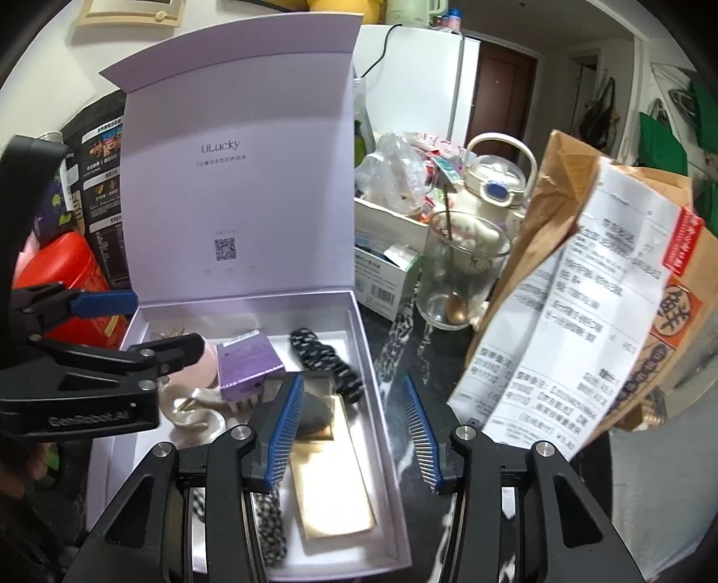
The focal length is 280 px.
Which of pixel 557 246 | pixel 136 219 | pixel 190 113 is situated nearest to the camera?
pixel 557 246

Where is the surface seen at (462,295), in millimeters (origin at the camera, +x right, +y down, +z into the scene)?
(110, -11, 265)

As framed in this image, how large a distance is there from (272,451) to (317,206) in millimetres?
189

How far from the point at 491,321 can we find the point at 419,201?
20.7 centimetres

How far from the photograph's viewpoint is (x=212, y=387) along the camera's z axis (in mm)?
216

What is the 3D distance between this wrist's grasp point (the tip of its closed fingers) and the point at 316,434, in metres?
0.053

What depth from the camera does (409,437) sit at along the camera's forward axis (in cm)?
21.0

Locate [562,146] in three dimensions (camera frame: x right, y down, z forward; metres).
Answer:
(0.126, -0.097, 0.111)

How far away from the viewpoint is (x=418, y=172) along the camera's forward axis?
0.304 m

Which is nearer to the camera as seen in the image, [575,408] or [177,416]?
[575,408]

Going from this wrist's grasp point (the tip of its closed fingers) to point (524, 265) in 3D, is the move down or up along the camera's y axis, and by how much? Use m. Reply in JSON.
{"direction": "up", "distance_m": 0.061}

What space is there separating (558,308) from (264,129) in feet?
0.805

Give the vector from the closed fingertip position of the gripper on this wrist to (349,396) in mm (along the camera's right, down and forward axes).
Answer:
(-4, 33, 75)

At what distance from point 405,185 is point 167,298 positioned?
288 mm

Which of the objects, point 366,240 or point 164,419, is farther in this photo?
point 366,240

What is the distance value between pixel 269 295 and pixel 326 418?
0.424ft

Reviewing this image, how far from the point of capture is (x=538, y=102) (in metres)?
1.987

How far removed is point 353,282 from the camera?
244mm

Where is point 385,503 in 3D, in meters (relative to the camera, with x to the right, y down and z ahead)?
(0.021, 0.132, 0.150)

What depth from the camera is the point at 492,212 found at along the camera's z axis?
278 millimetres

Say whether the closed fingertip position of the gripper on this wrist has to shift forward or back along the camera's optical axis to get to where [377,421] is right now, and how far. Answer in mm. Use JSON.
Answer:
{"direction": "forward", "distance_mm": 44}

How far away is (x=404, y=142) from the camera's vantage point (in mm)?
292

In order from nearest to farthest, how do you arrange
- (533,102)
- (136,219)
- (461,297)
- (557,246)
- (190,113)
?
(557,246), (190,113), (136,219), (461,297), (533,102)

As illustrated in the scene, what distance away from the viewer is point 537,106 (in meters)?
2.023

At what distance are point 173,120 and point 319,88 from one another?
0.427 ft

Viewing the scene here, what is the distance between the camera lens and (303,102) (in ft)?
0.584

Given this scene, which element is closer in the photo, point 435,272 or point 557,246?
point 557,246
